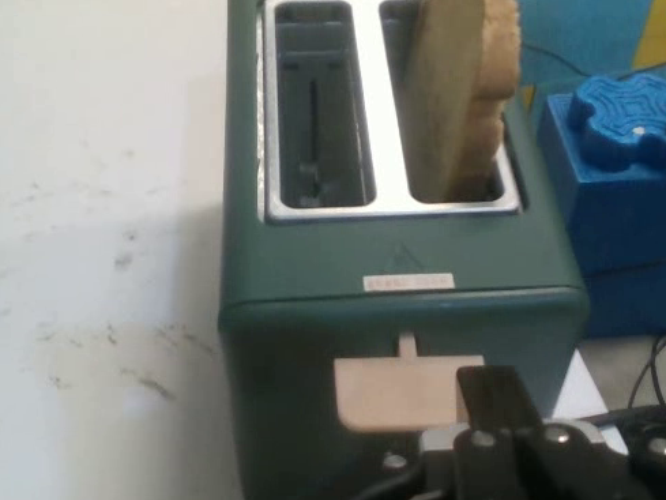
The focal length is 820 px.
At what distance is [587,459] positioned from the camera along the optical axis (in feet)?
0.423

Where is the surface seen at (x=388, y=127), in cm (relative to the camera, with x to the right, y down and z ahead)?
(2.2, -4.8, 32.5)

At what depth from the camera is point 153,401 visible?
42.6cm

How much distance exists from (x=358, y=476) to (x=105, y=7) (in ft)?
2.003

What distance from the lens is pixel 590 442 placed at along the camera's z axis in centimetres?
13.7

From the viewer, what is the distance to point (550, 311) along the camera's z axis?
10.78 inches

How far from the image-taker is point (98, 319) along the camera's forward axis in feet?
1.514

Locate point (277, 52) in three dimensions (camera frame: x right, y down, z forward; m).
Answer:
(-0.024, -0.086, 0.363)

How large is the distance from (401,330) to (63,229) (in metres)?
0.302

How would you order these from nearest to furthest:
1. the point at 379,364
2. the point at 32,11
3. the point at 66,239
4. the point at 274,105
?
the point at 379,364 < the point at 274,105 < the point at 66,239 < the point at 32,11

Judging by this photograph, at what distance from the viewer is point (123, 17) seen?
2.161ft

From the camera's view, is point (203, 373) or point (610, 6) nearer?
point (203, 373)

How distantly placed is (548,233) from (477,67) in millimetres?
64

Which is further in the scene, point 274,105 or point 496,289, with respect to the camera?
point 274,105

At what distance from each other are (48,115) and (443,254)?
1.285 ft

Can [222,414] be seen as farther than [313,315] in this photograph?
Yes

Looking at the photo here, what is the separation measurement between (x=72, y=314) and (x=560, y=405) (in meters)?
0.270

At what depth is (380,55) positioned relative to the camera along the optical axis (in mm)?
356

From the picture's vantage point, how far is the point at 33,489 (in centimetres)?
39.3

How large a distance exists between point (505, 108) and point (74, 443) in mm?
262

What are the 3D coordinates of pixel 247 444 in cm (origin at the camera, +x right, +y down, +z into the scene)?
(-3.5, 7.9, 33.1)

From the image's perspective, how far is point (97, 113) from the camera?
581mm

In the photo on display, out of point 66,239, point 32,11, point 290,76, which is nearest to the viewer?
point 290,76
